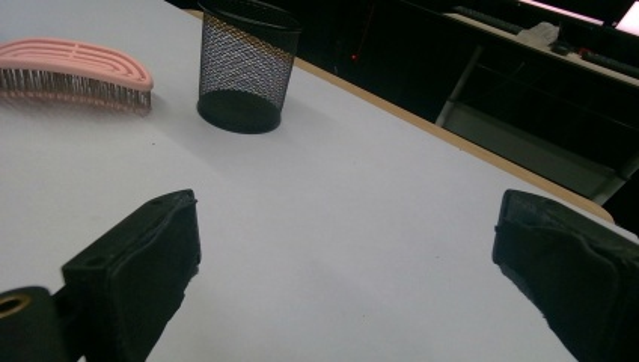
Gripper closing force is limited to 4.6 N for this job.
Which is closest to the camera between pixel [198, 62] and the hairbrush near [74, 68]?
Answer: The hairbrush near [74, 68].
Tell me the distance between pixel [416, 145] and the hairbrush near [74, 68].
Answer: 13.2 inches.
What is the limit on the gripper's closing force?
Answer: The closing force is limited to 4.6 N.
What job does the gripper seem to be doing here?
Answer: Perhaps putting the brush in the mesh cup.
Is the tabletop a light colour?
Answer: Yes, it's whitish.
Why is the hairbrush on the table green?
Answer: It isn't green; it's pink.
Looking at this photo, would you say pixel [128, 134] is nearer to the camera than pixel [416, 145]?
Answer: Yes.
